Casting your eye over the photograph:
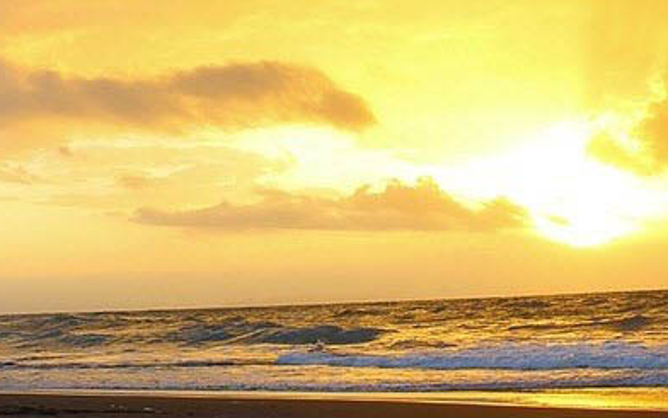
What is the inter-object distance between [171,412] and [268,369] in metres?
10.9

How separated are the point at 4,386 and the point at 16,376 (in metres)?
3.42

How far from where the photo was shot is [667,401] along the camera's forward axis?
1364cm

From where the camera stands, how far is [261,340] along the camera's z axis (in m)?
39.4

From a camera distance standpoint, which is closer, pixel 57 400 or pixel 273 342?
pixel 57 400

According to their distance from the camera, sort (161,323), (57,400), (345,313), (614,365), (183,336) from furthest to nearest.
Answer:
(345,313) > (161,323) > (183,336) > (614,365) > (57,400)

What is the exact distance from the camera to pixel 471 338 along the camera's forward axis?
115 ft

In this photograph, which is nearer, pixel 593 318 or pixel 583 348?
pixel 583 348

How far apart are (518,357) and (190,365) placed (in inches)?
351

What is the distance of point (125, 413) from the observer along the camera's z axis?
44.2 feet

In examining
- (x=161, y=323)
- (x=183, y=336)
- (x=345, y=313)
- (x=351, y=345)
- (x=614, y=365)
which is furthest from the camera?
(x=345, y=313)

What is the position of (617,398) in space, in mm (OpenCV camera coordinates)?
(4474, 3003, 14613)

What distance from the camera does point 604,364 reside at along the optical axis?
70.9 ft

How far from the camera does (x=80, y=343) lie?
4037 cm

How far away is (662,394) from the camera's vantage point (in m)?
14.9

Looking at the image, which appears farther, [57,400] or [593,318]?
[593,318]

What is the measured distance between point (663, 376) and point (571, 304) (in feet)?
183

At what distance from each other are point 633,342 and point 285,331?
17.7 m

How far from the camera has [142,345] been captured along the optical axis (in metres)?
38.0

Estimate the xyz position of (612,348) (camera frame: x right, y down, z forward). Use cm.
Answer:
(719, 364, 2393)

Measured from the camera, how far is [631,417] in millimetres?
11232

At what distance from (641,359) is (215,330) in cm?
2631

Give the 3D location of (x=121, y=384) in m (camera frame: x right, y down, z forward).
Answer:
(-4.51, 3.79, 21.45)
